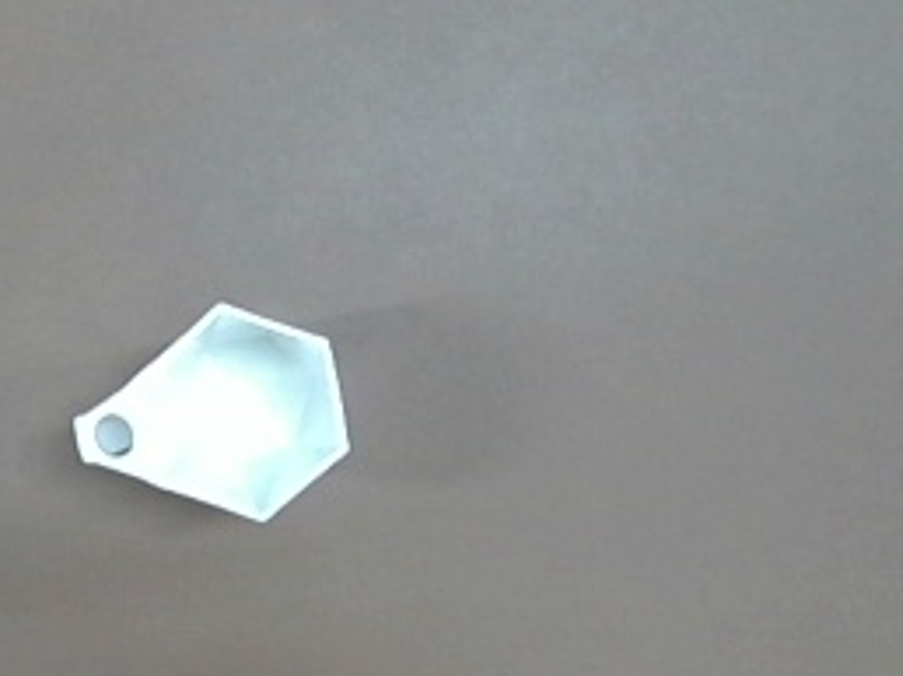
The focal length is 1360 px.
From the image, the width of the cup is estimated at 4.0 inches.
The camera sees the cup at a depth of 24.3 inches.
